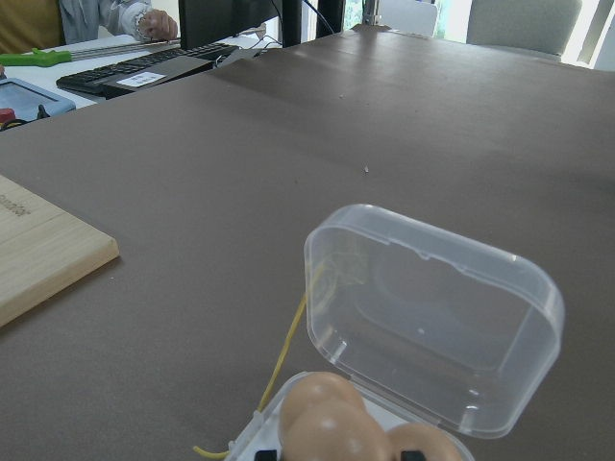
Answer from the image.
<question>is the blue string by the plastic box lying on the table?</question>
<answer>the string is yellow, not blue</answer>
<question>What's the distance from my viewpoint to pixel 173,108 (metres)? Answer in JSON.</question>
<answer>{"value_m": 0.622}</answer>
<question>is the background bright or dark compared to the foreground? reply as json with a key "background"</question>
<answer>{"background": "bright"}</answer>
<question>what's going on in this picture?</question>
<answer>a gripper is at an open clear plastic box with brown, egg-like objects in it on a dark table, with a wooden board to the left and a keyboard and a person's hand in the background.</answer>
<question>what's the real distance the held egg near 328,427 to pixel 472,219
[metres] Answer in JSON.</question>
<answer>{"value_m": 0.328}</answer>
<question>Say the depth of the lid near 432,317. [metres] Answer in JSON.</question>
<answer>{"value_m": 0.196}</answer>
<question>From where this photo was taken, how far away is the held egg near 328,427 (metres)? Answer in JSON.</question>
<answer>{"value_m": 0.155}</answer>
